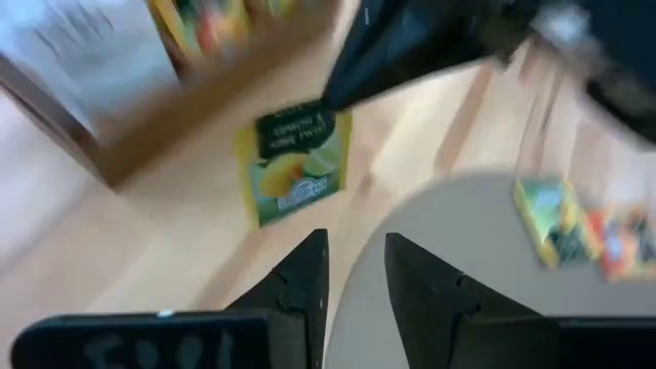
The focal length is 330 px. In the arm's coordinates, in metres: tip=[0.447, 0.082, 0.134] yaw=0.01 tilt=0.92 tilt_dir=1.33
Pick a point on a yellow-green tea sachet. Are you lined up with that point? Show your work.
Yellow-green tea sachet: at (295, 165)
Spot straight below the gripper: (290, 310)
Error right in the image ~ -0.015 m
Error up in the image ~ 0.055 m
Image right, in the arm's axes = (cos(yaw), sin(yaw)) = (cos(0.01), sin(0.01)) = (1.000, 0.010)
Image up, in the arm's axes = (-sin(yaw), cos(yaw)) = (-0.010, 1.000)
Move = error right * image right + error up * image up = -0.015 * (1.000, 0.010) + 0.055 * (-0.010, 1.000) = (-0.016, 0.055) m
New position = tip + move = (0.447, 0.082) + (-0.016, 0.055) = (0.431, 0.137) m
Distance to move = sqrt((-0.016)**2 + 0.055**2) = 0.057 m
Lined up (within 0.02 m)? 0.057 >= 0.02, so no
